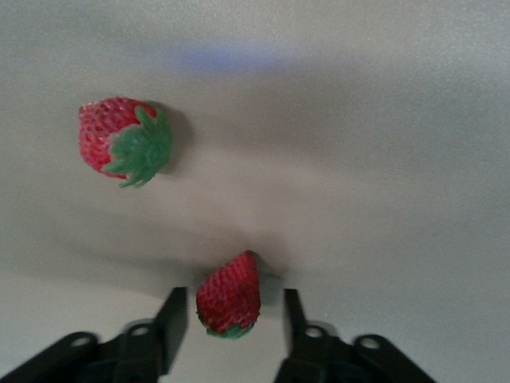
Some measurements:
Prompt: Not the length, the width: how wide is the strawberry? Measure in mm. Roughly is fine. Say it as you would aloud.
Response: thirty millimetres

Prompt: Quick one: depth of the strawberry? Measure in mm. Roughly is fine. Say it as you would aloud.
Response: one hundred thirty-six millimetres

